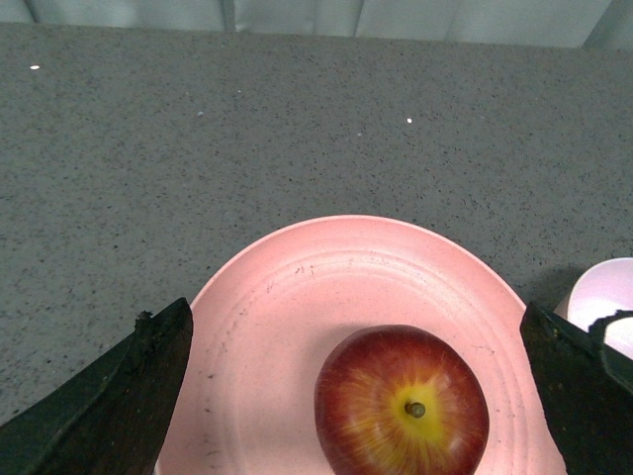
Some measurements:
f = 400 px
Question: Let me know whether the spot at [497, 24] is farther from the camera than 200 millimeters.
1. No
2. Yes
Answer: 2

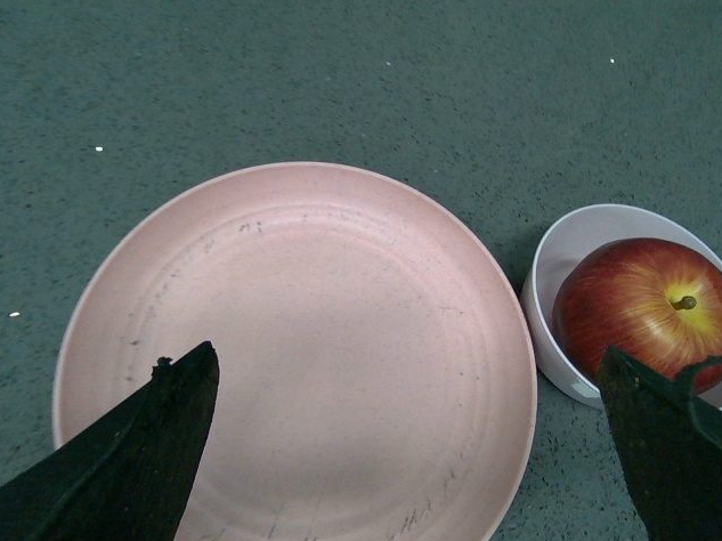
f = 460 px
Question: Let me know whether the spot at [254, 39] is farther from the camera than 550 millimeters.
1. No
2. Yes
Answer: 1

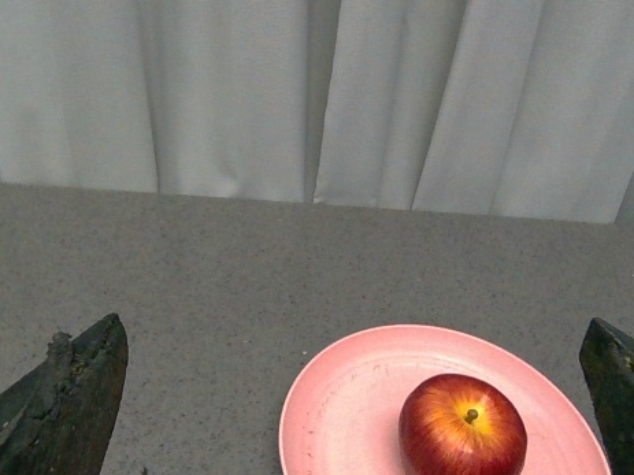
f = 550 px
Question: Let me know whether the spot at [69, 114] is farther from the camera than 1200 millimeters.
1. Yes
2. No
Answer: 2

